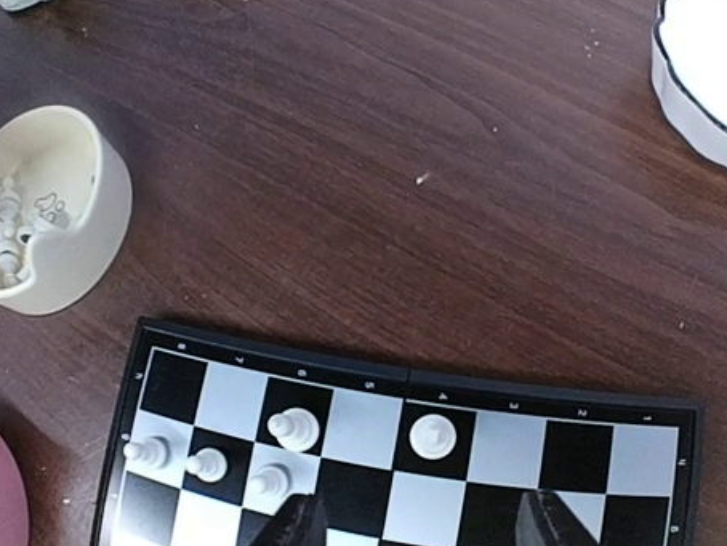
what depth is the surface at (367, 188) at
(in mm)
292 mm
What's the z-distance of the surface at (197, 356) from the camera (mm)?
256 mm
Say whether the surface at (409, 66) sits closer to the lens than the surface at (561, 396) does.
no
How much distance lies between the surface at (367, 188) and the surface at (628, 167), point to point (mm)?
148 mm
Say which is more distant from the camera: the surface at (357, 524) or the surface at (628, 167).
the surface at (628, 167)
